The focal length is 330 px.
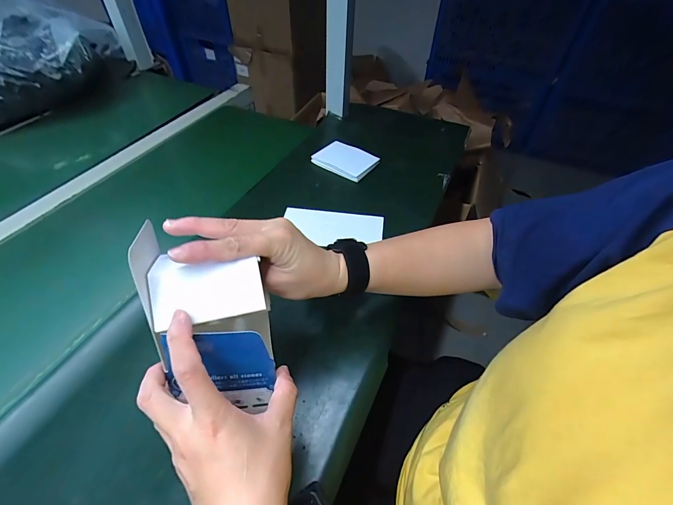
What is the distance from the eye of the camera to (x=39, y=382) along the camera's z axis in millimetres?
350

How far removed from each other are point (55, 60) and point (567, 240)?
87.6 centimetres

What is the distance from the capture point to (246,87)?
0.80 metres

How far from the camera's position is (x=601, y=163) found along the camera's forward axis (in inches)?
65.54

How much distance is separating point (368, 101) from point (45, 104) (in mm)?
900

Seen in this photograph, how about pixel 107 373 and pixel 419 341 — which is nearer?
pixel 107 373

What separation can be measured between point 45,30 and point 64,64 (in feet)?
0.24

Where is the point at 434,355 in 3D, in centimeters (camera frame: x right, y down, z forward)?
(18.1, 19.1, 62.0)

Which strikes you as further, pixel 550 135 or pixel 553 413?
pixel 550 135

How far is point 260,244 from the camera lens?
25.3 cm

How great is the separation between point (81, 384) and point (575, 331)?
17.94 inches

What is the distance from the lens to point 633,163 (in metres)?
1.63

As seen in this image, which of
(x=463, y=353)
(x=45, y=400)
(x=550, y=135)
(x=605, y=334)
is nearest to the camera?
(x=605, y=334)

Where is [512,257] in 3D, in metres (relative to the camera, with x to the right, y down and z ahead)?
(0.166, 0.005, 0.316)

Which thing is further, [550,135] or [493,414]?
[550,135]

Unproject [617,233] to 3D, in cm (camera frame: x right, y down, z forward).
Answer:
(19.2, -1.3, 22.9)

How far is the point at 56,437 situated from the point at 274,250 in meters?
0.30

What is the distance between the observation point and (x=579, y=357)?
198 millimetres

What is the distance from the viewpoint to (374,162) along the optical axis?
1.986 feet

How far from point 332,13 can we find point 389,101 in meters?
0.54

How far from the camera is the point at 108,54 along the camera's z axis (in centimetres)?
83.3

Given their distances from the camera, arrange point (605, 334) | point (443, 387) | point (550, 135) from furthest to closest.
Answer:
point (550, 135) → point (443, 387) → point (605, 334)

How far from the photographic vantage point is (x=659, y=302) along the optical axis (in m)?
0.18
